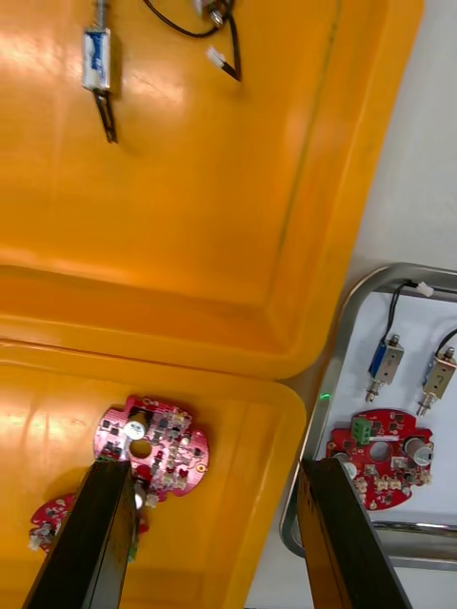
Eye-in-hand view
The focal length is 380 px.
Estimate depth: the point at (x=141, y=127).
Depth: 22.8 cm.

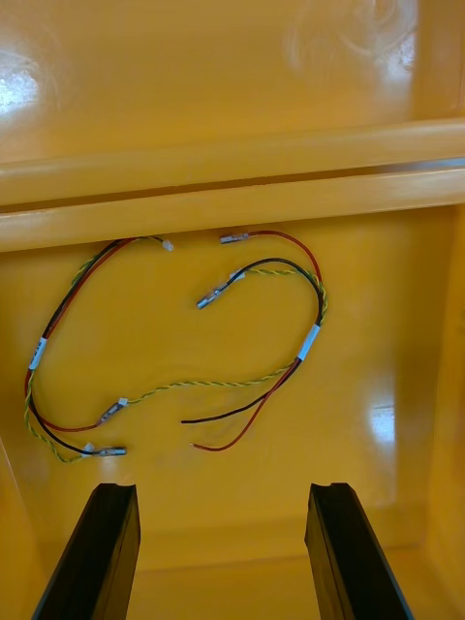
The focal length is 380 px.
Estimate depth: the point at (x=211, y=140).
Depth: 20.1 cm.

